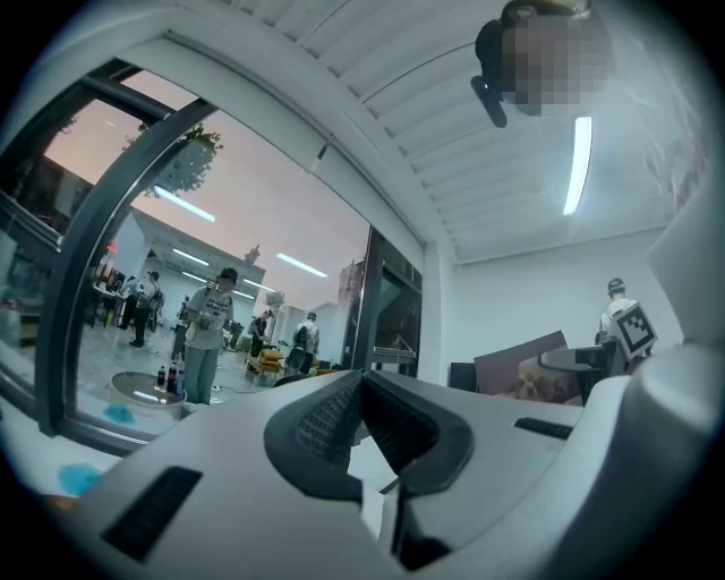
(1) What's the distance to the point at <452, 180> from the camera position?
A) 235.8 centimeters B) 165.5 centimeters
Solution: B)
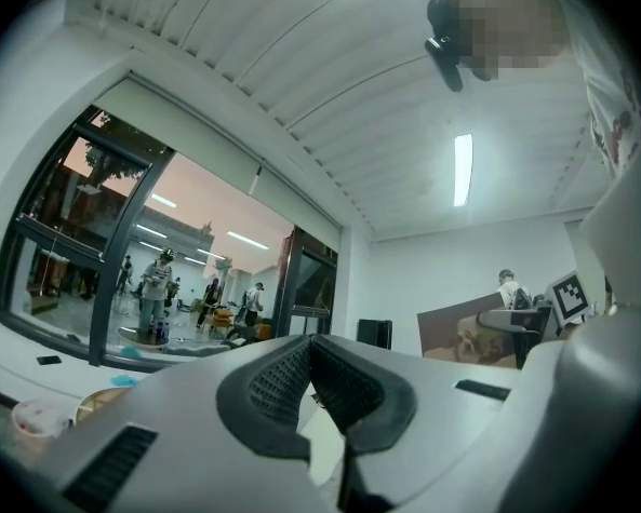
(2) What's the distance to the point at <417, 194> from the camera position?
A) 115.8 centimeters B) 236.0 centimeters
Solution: B)
